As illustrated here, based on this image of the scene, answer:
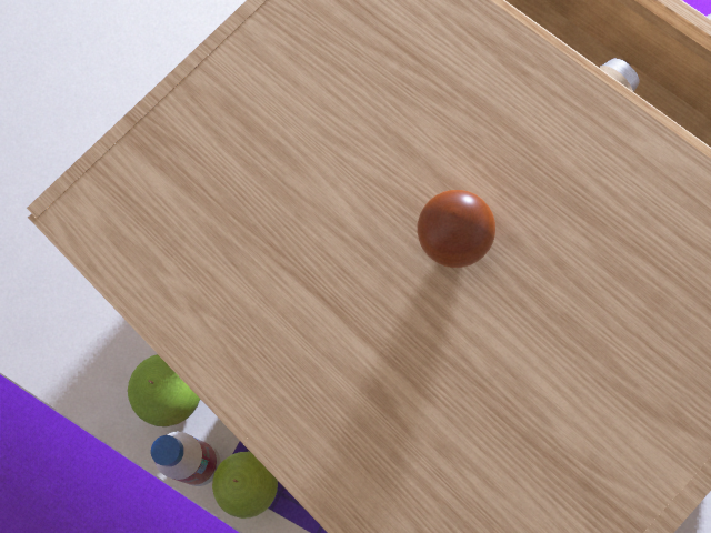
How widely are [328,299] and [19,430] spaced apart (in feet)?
4.688

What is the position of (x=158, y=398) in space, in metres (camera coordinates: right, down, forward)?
(-0.207, 0.138, 1.006)

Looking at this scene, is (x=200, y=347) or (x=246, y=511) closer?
(x=200, y=347)

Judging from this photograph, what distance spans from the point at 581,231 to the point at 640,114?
7.9 cm

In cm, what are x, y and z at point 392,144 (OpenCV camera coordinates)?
(2.2, -7.3, 57.2)

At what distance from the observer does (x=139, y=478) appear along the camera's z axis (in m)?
1.736

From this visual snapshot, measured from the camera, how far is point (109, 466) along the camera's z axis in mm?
1752

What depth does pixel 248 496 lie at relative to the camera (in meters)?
0.969

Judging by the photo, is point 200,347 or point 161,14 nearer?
point 200,347

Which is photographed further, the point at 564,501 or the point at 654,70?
the point at 654,70

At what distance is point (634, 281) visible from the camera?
1.712 feet

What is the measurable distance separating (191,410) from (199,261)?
19.59 inches

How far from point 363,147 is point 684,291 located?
201 mm

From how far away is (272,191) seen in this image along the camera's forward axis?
575 millimetres

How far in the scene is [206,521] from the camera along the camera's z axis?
169.1 centimetres

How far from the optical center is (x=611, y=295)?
0.521 m

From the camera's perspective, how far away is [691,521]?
3.117 ft
